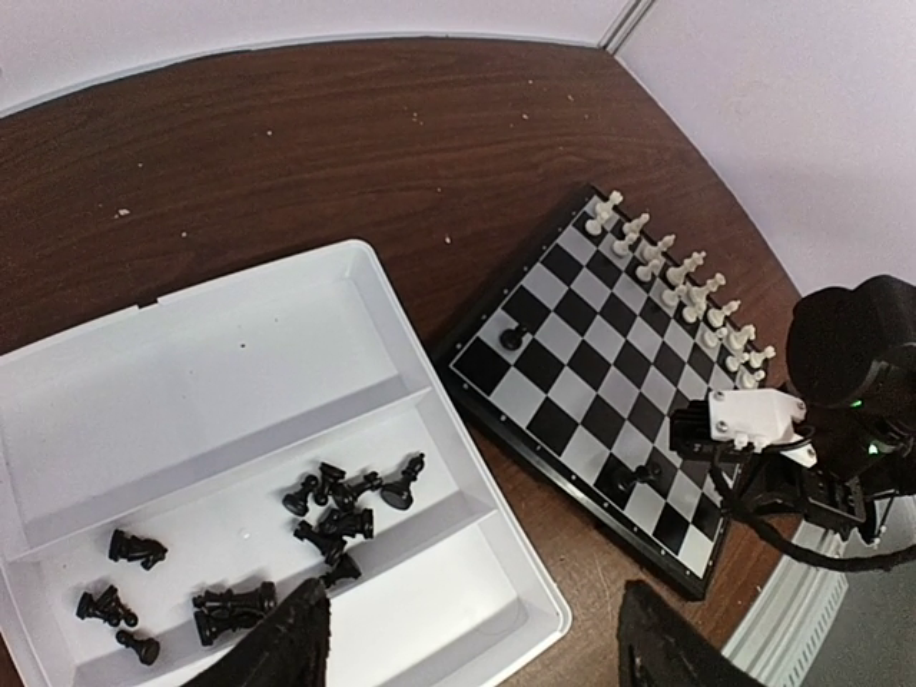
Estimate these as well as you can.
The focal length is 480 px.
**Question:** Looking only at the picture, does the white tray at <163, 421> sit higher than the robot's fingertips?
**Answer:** yes

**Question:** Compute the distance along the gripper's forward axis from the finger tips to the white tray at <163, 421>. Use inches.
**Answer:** roughly 5.4 inches

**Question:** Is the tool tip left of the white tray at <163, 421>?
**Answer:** no

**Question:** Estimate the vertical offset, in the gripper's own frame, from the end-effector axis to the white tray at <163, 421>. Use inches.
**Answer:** 1.8 inches down

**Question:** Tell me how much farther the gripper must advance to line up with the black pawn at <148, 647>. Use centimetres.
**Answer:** roughly 3.7 centimetres

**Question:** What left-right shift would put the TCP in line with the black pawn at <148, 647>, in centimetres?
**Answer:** 16.7 centimetres left

